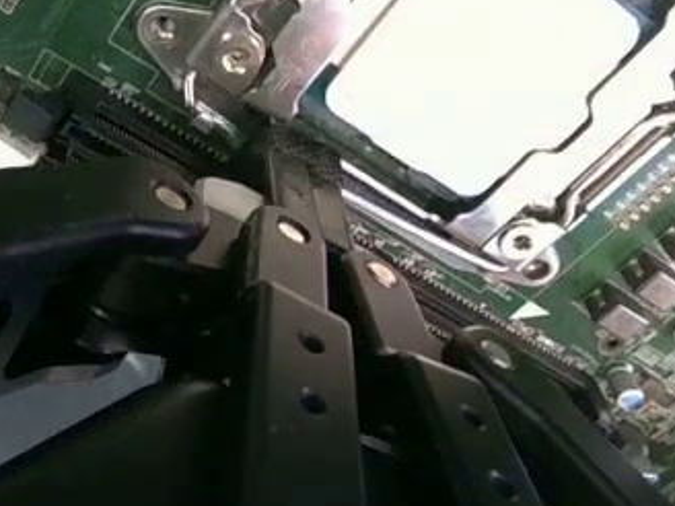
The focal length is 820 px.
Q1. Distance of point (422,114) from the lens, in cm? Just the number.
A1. 15.0

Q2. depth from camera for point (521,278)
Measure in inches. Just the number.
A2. 7.3

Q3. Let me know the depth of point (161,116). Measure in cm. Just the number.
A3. 15.3

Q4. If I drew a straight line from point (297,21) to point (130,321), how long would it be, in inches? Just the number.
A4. 2.4

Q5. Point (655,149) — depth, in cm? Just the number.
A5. 16.2

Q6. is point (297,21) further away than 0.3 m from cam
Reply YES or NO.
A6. NO.

